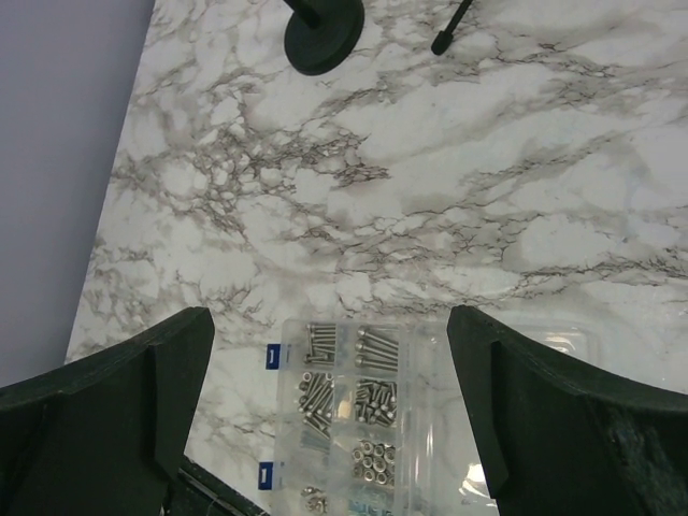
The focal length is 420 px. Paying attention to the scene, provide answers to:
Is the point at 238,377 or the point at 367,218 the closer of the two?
the point at 367,218

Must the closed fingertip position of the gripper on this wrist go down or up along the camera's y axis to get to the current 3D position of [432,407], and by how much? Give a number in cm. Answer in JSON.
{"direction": "down", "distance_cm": 11.1}

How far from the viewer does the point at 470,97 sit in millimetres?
398

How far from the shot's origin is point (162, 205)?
0.635 meters

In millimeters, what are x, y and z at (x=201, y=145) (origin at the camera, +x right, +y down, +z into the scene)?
(-210, -165, 607)

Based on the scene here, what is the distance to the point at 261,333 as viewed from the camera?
49.2cm

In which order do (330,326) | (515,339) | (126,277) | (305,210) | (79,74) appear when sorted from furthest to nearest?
(79,74) → (126,277) → (305,210) → (330,326) → (515,339)

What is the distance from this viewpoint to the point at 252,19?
1.937 ft

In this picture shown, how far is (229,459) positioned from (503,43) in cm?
52.8

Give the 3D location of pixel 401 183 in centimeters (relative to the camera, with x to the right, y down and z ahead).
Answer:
(5.5, -7.7, 42.4)

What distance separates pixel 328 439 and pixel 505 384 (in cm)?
35.8

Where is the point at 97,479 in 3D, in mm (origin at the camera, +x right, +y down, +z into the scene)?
(-48, 42, 80)

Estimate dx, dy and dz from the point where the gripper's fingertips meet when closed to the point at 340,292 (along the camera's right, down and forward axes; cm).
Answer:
(-0.1, 1.4, 29.4)

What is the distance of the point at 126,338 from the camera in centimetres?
63.5

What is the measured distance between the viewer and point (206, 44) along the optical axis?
2.094ft

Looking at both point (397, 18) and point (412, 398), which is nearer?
point (412, 398)

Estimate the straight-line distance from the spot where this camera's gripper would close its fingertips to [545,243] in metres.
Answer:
0.260

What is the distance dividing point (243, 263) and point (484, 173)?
303 millimetres

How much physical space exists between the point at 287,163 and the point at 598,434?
0.483 m

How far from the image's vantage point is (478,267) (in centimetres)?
37.0

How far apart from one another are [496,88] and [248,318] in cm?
36.3

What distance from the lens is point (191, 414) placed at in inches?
5.05

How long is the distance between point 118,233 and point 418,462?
1.926 ft

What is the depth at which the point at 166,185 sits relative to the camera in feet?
2.091

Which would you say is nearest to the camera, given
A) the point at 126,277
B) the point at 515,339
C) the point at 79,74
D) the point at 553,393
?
the point at 553,393

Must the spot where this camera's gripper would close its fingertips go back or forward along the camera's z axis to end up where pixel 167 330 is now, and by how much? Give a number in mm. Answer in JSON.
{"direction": "back", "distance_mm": 35}

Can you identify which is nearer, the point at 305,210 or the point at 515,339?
the point at 515,339
